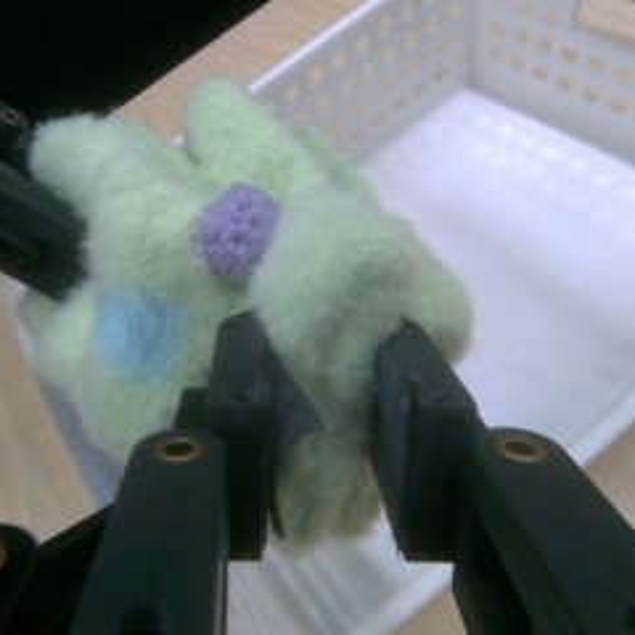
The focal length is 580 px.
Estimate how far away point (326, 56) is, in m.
0.278
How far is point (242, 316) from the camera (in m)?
0.096
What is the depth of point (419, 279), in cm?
9.6
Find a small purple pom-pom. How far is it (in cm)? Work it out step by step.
Pixel: (239, 218)
Opposite edges: (205, 215), (266, 246)
Size in pixels = sqrt((266 - 205)^2 + (246 - 215)^2) = 68 px
Actual size ≈ 1.1 cm
Depth = focal length * actual size / size in pixels = 580 * 1.1 / 68 = 9.4 cm
